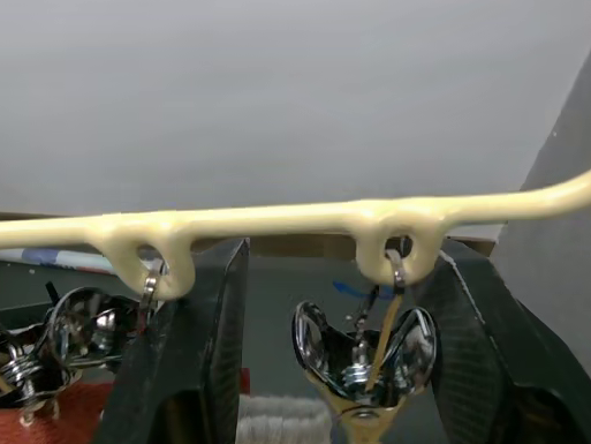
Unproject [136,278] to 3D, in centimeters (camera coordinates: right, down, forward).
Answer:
(-2.6, 0.9, 7.4)

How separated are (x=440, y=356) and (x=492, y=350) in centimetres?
1.3

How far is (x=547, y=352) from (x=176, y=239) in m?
0.056

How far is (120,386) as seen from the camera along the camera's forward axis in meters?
0.060

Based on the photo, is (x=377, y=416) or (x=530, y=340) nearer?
(x=530, y=340)

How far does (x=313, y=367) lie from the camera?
0.103m

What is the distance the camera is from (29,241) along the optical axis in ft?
0.234

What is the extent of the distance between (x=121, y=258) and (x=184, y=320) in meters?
0.016

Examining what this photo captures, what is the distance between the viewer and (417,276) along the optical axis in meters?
0.077

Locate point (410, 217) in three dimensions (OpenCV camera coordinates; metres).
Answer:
(0.018, -0.001, 0.071)

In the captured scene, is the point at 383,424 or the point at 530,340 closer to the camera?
the point at 530,340

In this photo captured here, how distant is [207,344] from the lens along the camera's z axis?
63mm

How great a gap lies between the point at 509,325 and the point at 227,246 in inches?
1.86

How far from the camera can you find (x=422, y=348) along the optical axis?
7.8 centimetres

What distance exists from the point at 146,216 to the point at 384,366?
0.050m

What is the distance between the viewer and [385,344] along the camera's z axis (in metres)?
0.078

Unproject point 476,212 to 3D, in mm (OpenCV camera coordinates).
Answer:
(29, -1, 71)

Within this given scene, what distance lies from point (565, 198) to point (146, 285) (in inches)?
2.68

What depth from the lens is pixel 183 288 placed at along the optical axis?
72 mm

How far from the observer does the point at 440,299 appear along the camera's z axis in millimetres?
78
